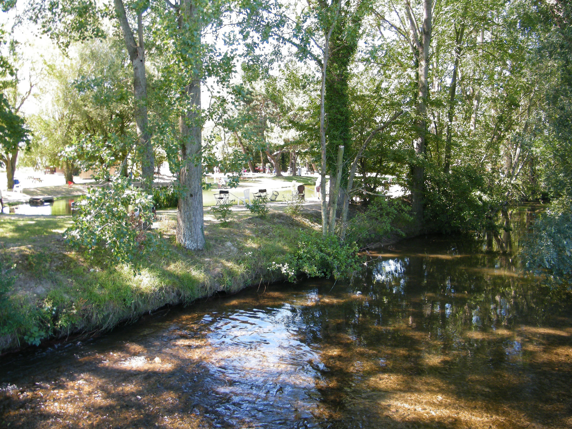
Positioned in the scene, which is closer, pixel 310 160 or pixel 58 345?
pixel 58 345

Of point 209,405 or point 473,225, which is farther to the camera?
point 473,225

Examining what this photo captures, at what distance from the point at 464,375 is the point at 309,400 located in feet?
9.12

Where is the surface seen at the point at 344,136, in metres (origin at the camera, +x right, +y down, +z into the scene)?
(2.09, -2.82, 14.59)

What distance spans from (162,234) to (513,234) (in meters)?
17.7

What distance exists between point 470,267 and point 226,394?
434 inches

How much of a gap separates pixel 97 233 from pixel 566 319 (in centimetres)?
1051

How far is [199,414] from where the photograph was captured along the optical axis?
19.0ft

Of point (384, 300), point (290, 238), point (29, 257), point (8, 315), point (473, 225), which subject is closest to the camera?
point (8, 315)

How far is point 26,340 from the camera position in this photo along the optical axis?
721 centimetres

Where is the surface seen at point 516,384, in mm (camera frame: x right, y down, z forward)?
(3772, 2775, 6637)

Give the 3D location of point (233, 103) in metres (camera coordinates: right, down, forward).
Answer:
(-1.26, -2.65, 9.66)

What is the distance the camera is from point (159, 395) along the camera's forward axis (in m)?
6.16

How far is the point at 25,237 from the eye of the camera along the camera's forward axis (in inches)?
379

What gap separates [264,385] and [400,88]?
13063 mm

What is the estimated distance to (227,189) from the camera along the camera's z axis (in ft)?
91.7

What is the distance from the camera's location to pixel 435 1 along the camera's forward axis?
65.1 feet

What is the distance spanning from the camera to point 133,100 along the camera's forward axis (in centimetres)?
1066

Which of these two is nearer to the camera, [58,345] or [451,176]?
[58,345]

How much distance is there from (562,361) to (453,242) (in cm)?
1187

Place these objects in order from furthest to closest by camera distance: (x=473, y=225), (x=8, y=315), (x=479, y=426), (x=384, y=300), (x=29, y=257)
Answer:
(x=473, y=225)
(x=384, y=300)
(x=29, y=257)
(x=8, y=315)
(x=479, y=426)

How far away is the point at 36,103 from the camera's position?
25875 mm

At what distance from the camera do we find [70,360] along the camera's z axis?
7.18m
